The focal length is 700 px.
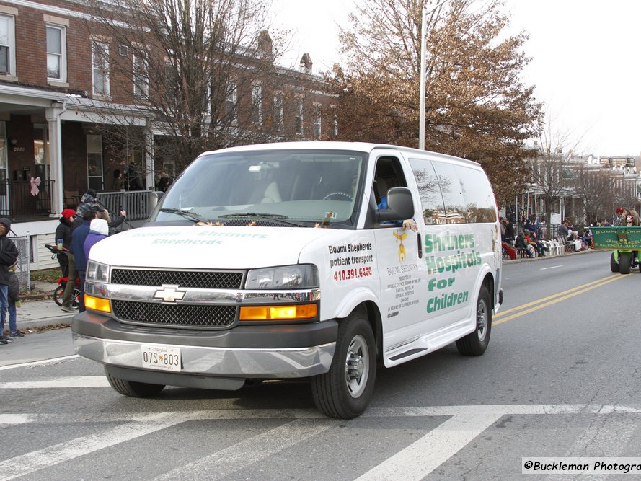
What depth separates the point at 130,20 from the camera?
56.1ft

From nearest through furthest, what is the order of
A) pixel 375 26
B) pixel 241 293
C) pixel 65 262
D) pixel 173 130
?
1. pixel 241 293
2. pixel 65 262
3. pixel 173 130
4. pixel 375 26

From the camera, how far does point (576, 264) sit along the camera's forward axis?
28227mm

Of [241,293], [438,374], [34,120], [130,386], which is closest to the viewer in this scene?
[241,293]

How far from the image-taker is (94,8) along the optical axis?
17.1 metres

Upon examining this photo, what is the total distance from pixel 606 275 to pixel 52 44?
61.7 ft

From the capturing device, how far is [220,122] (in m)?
17.8

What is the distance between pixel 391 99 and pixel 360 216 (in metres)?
21.0

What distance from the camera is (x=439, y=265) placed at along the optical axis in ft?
23.2

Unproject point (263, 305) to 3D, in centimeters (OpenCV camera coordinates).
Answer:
(-40, 45, 488)

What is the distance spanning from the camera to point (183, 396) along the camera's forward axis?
246 inches

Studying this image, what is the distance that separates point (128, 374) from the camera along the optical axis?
534 cm

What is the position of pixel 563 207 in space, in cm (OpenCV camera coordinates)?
(2431, -332, 7030)

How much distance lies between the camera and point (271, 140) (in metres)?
18.5

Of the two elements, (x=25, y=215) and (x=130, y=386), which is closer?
(x=130, y=386)

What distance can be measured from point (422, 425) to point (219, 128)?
13.7 m

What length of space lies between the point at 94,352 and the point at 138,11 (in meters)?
13.6

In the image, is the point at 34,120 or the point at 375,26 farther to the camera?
the point at 375,26

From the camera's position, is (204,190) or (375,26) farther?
(375,26)

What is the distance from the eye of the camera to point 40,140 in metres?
23.0

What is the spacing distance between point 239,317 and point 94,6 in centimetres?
1464

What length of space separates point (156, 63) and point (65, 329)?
8.43 m

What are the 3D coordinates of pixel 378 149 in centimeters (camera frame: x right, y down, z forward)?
(53, -83, 639)
